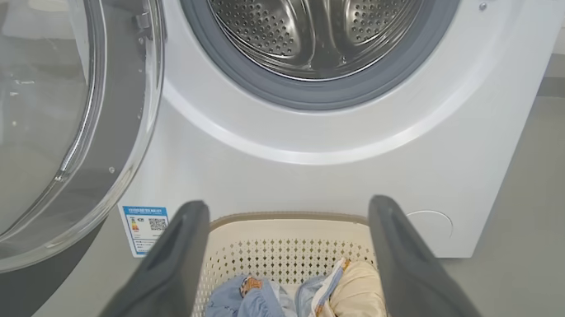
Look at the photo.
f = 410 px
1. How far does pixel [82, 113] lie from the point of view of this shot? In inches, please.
14.7 inches
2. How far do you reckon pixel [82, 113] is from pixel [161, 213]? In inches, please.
11.6 inches
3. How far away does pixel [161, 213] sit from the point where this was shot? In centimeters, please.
64.0 centimeters
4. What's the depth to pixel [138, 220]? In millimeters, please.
651 millimeters
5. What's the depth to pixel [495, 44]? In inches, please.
19.6 inches
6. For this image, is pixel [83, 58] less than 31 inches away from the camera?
yep
